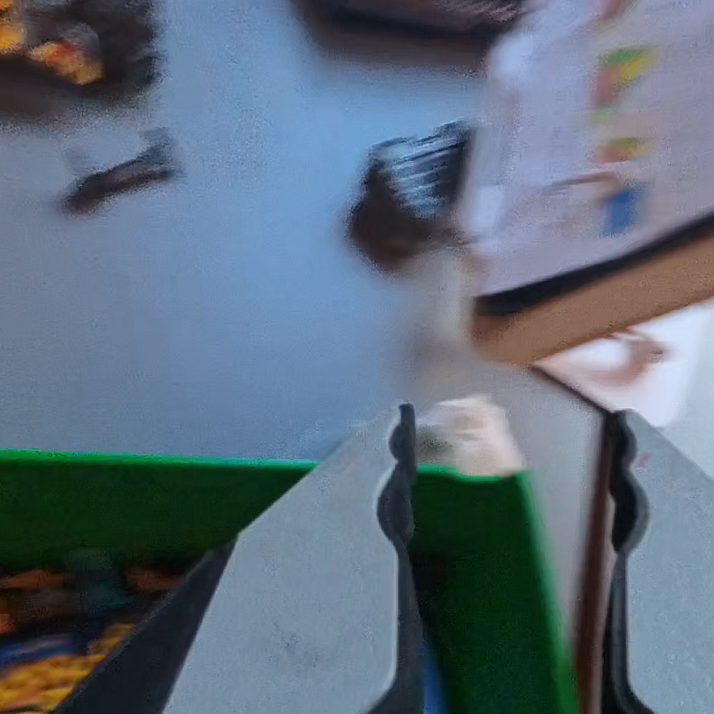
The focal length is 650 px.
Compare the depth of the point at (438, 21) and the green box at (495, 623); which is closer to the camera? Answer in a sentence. Pretty sure it's the green box at (495, 623).
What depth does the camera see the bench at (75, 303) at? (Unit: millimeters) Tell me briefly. Looks like 390 mm.
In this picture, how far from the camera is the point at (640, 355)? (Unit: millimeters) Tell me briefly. 463 mm, roughly.
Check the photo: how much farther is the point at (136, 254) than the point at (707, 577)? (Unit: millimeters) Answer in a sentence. My estimate is 340 mm.
